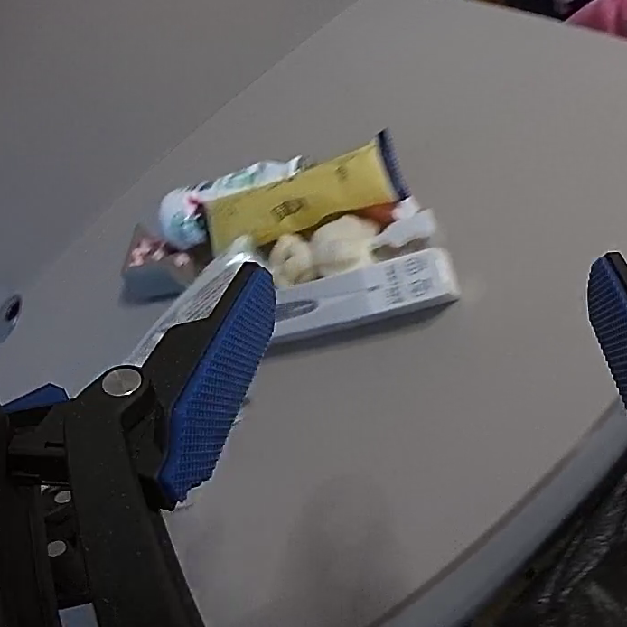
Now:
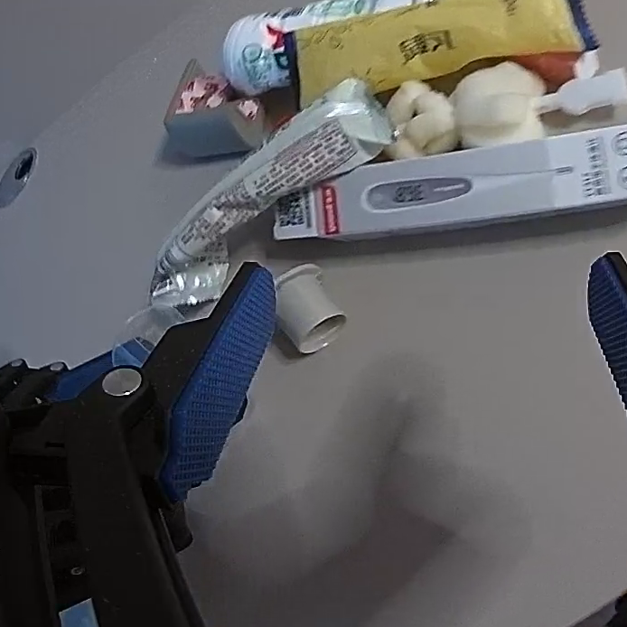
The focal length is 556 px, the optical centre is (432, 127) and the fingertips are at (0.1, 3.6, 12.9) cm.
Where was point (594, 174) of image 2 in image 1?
[393, 289]
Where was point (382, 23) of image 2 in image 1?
[261, 194]
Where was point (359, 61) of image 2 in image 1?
[247, 223]
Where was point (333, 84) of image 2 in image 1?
[232, 240]
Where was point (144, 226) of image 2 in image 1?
[112, 350]
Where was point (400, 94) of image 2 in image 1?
[278, 244]
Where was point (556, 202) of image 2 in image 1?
[371, 310]
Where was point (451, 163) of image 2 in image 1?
[306, 290]
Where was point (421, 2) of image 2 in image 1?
[287, 176]
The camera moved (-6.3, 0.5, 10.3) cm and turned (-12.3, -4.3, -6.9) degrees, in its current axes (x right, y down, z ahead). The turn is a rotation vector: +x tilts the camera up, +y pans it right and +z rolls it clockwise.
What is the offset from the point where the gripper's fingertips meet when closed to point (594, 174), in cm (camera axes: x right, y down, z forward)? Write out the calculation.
Match in image 1: (393, 289)
Lens distortion: small
Corrected for the turn = (393, 289) rotated by (12.3, 4.3, 6.9) degrees = (424, 162)
Parallax in x = 424 - 594 = -170 px
Pixels from centre = 424 - 432 = -8 px
Depth = (focal length * move right - pixels from centre * move ahead) / parallax = (556 * (-6.3) - (-8) * 10.3) / (-170) = (-3502.8 - (-82.4)) / (-170) = -3420.4 / (-170) = 20.1 cm
Right of the camera: about 6.1 cm
Down from the camera: about 1.8 cm
From the fingertips = (right, down, depth) - fingertips = (6.1, 1.8, 20.1) - (0.1, 3.6, 12.9) = (6.0, -1.8, 7.2) cm
Would the fingertips close on that exact spot? no
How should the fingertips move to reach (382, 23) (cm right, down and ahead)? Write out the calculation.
Match in image 1: (261, 194)
Lens distortion: too large to triangulate
Depth: about 25.3 cm
Right of the camera = (x - centre x) * depth / focal length = (382 - 432) * 25.3 / 556 = -2.3 cm
Down from the camera = (y - centre y) * depth / focal length = (23 - 127) * 25.3 / 556 = -4.7 cm
From the fingertips = (right, down, depth) - fingertips = (-2.3, -4.7, 25.3) - (0.1, 3.6, 12.9) = (-2.4, -8.3, 12.4) cm
Would the fingertips close on that exact spot? no
